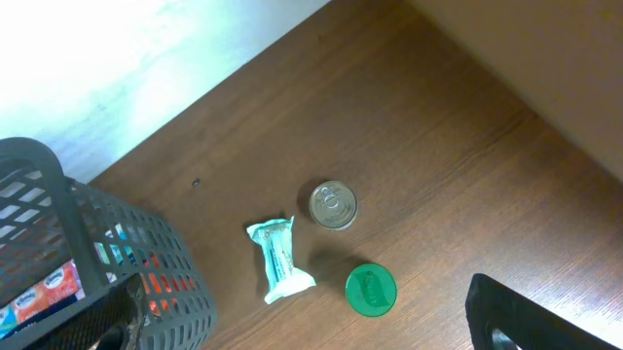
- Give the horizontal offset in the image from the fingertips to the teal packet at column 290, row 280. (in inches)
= 1 to the left
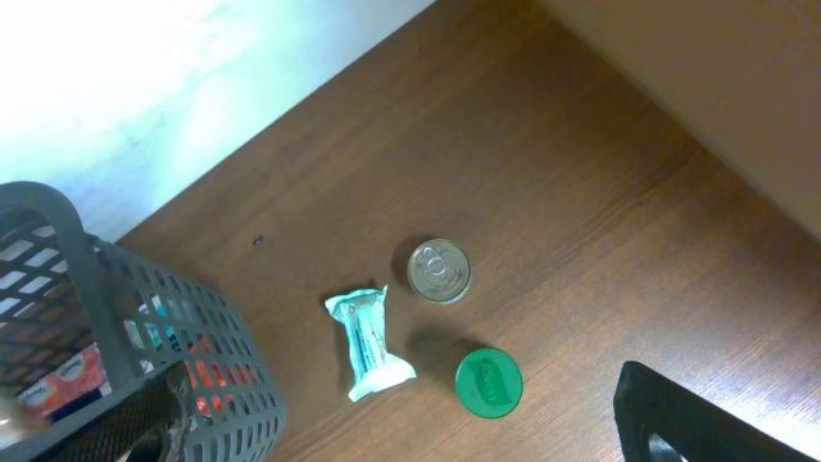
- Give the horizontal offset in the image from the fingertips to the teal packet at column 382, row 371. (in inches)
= 1 to the left
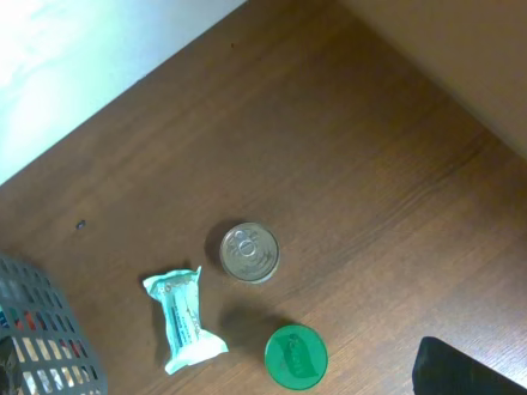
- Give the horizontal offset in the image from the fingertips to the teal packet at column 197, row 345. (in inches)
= 1 to the left
